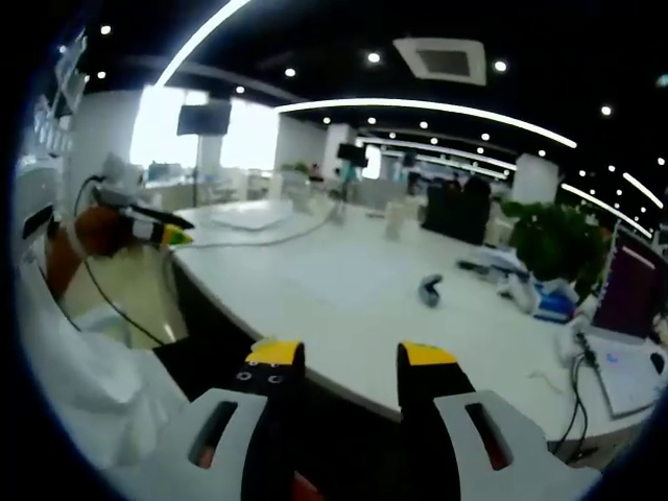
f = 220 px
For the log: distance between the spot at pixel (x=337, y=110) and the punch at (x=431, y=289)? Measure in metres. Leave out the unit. 6.519
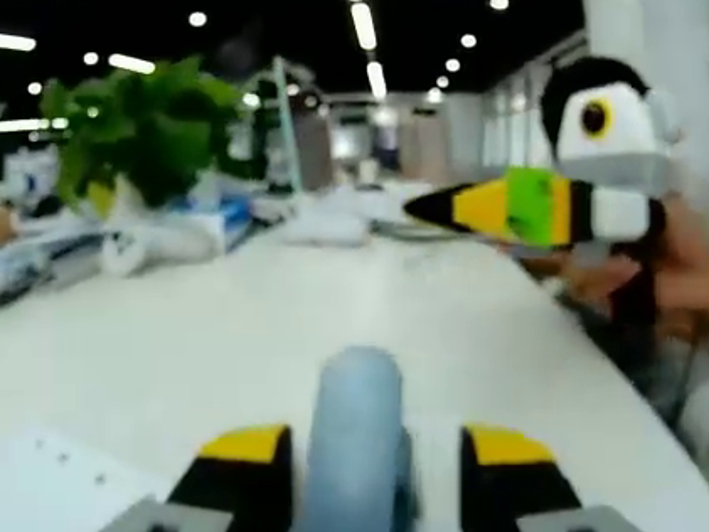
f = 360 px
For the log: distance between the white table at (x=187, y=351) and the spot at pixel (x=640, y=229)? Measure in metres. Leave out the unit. 0.259
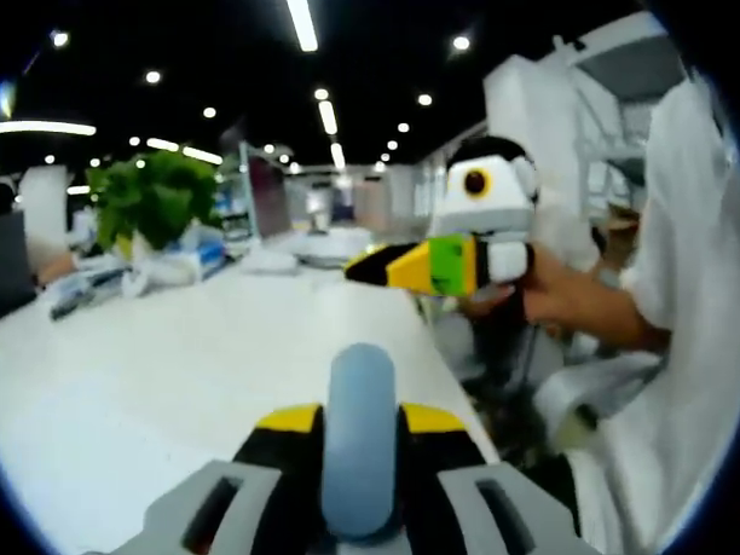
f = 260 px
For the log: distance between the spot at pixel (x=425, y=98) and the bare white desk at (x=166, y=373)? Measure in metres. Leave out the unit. 4.181
